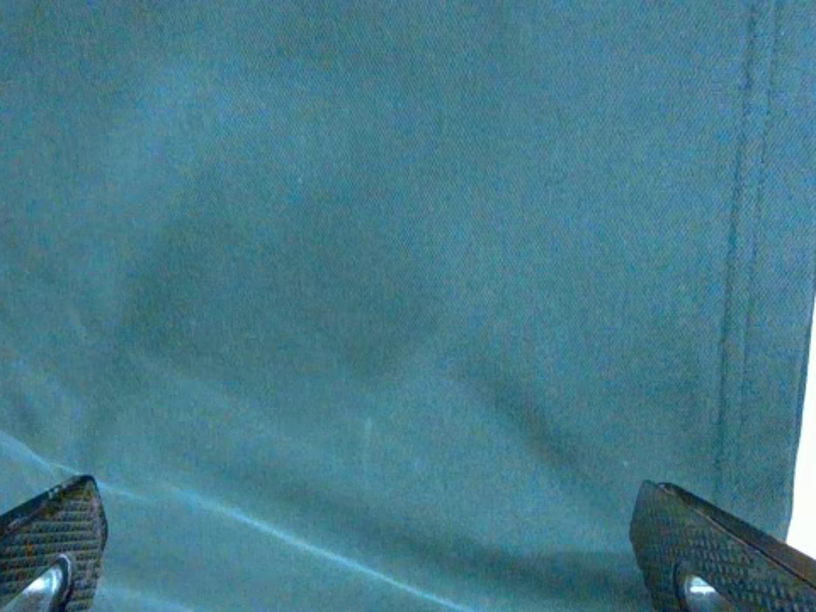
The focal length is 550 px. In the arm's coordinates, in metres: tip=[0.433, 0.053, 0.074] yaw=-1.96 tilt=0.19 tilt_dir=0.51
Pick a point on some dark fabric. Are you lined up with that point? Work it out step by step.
Dark fabric: pixel (342, 269)
Spot straight below the gripper: (422, 334)
Gap right in the image ≈ -0.025 m
Gap up in the image ≈ 0.020 m
Image right, in the arm's axes = (cos(yaw), sin(yaw)) = (cos(-1.96), sin(-1.96)) = (-0.379, -0.925)
Image up, in the arm's axes = (-sin(yaw), cos(yaw)) = (0.925, -0.379)
Move = gap right × image right + gap up × image up = -0.025 × (-0.379, -0.925) + 0.020 × (0.925, -0.379) = (0.028, 0.016) m
Goal = tip + move = (0.433, 0.053) + (0.028, 0.016) = (0.461, 0.069) m
Length of the move = √(0.028² + 0.016²) = 0.032 m
Lined up (within 0.02 m)? 0.032 ≥ 0.02, so no
